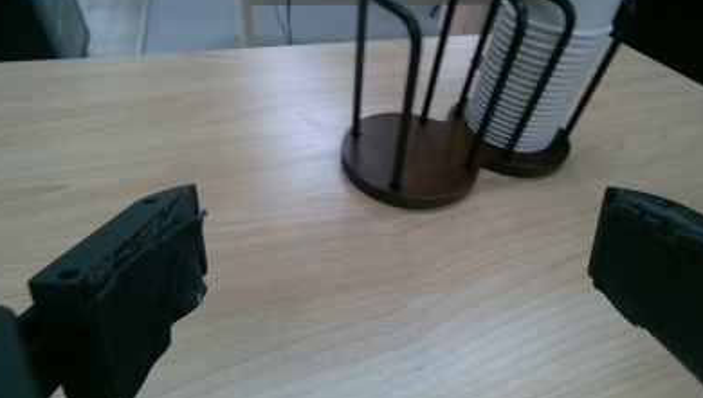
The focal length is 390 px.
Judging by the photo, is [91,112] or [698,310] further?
[91,112]

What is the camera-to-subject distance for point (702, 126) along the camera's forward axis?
1.310ft

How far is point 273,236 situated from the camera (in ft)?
0.82

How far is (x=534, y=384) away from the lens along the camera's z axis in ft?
0.64

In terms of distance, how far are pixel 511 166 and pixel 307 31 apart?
184.8cm

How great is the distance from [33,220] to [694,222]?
31.0 cm

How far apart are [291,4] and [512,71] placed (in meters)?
1.35

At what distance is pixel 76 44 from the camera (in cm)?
145.4

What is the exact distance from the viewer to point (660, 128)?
1.278ft

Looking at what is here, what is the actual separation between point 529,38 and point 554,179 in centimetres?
11.6

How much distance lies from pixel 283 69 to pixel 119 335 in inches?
14.98

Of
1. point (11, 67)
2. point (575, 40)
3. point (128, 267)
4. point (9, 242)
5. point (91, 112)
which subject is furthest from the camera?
point (11, 67)

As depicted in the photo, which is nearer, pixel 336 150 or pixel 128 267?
pixel 128 267

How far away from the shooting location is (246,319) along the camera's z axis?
208 millimetres

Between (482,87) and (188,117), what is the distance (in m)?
0.24

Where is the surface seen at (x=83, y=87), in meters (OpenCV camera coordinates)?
(-0.240, -0.100, 0.350)

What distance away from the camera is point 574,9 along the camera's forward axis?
230 mm

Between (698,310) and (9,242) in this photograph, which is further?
(9,242)

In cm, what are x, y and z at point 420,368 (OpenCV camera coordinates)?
(3.5, 8.5, 19.7)

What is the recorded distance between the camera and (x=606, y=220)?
8.5cm

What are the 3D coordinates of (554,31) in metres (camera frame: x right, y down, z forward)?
(0.132, -0.109, 0.249)

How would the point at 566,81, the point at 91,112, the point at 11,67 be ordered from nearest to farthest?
the point at 566,81
the point at 91,112
the point at 11,67

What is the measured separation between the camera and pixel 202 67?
394mm
